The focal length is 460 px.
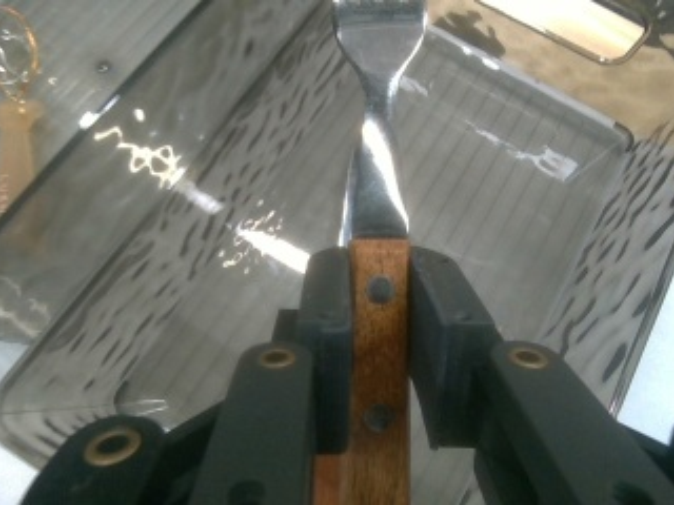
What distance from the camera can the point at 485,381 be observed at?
2.70 inches

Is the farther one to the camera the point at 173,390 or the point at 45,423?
the point at 173,390

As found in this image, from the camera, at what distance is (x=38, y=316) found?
0.183m

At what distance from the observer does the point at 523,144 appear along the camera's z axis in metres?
0.239

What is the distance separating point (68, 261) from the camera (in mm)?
180

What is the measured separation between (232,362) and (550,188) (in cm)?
17.7

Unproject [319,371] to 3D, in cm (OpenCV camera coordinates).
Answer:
(-0.3, 1.8, 7.0)

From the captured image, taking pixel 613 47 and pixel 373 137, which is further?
pixel 613 47

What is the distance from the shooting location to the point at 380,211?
8.6 centimetres

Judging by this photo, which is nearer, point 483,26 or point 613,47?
point 613,47

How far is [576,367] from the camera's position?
0.541ft

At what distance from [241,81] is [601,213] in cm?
18.7

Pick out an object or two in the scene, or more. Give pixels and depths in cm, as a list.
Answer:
- steel fork (375, 158): 8.8 cm

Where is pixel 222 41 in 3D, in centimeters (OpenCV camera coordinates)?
(-4.7, -8.7, 18.8)

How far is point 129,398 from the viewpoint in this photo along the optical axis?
0.642 ft

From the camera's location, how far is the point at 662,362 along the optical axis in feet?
0.694

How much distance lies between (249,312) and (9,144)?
0.458 ft

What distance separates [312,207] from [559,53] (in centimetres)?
14.6
